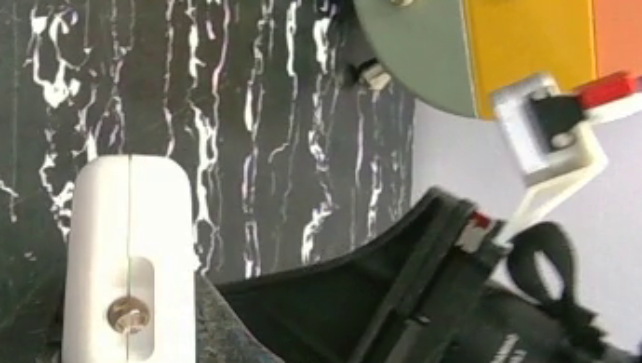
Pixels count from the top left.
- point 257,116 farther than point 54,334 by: 41.6 centimeters
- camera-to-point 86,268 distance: 10.4 centimeters
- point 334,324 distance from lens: 32.6 centimeters
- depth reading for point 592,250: 83.1 centimeters
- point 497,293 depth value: 33.1 centimeters
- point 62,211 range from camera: 34.2 centimeters
